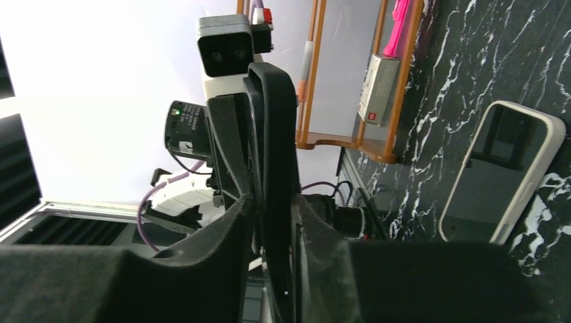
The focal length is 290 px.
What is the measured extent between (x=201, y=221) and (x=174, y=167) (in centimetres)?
36.0

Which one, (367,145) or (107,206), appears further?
(107,206)

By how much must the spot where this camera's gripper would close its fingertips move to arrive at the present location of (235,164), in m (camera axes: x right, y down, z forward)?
(-0.030, -0.018, 0.071)

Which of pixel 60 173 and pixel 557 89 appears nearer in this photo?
pixel 557 89

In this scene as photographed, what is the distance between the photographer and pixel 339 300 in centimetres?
4.1

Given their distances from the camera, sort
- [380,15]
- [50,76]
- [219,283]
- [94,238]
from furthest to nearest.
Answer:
[94,238] → [50,76] → [380,15] → [219,283]

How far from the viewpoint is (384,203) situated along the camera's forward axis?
0.522 m

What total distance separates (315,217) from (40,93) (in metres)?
0.992

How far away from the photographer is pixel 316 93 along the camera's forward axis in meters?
0.785

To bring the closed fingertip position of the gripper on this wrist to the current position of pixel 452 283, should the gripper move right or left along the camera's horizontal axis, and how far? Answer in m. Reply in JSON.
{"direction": "right", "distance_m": 0.026}

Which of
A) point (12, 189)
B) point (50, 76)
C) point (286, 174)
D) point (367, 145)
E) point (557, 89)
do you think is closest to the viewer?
point (286, 174)

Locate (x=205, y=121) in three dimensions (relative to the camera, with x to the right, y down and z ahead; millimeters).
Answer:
(-84, -45, 304)

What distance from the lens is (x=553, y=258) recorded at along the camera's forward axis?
8.10 inches

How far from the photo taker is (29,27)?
72.4 centimetres

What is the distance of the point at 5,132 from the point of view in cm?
224.8

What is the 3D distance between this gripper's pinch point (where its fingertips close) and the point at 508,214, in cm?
20.6

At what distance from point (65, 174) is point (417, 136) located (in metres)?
0.989

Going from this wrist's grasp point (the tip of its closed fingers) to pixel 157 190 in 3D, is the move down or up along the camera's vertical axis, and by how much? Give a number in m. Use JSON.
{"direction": "down", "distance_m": 0.027}

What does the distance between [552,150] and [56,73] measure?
1.006 metres

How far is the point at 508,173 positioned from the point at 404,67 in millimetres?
250

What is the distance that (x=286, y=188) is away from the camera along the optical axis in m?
0.131

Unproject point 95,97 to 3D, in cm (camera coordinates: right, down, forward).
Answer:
(-52.0, -18.2, 79.2)

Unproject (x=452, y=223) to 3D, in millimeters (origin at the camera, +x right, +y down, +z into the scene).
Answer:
(176, 63, 307)

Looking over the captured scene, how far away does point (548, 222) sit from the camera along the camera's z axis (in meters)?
0.212

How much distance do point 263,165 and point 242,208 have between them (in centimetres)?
2.1

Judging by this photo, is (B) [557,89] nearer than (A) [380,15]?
Yes

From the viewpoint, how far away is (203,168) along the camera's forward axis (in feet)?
1.461
